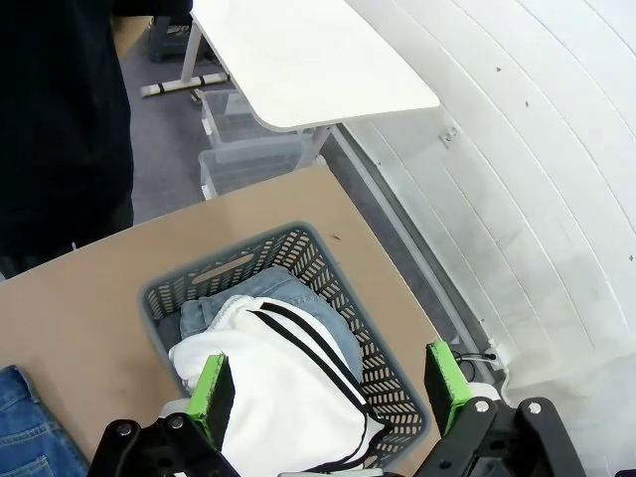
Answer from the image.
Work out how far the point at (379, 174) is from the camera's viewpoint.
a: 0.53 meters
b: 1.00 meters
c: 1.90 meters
c: 1.90 meters
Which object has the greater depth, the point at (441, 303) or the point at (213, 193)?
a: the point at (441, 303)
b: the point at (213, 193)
a: the point at (441, 303)
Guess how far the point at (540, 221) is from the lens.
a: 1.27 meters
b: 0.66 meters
a: 1.27 meters
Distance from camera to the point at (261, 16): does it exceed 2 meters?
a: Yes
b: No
b: No
